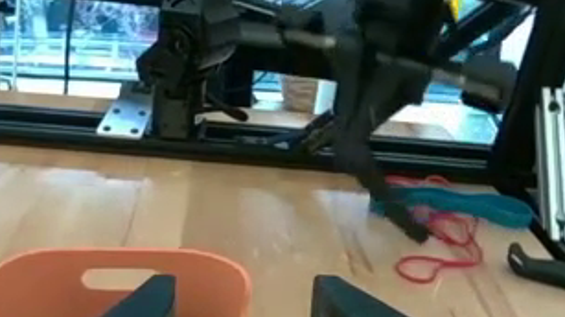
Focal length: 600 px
What's the depth to the salmon-red basket @ (32, 314)? Answer: 31.6 cm
Looking at this photo, what's the depth of point (365, 35)? Answer: 45.4 cm
Point (120, 222) and point (426, 209): which of them is farther from the lens? Answer: Point (426, 209)
Depth of point (413, 32) from the viewer? Answer: 44.2 cm
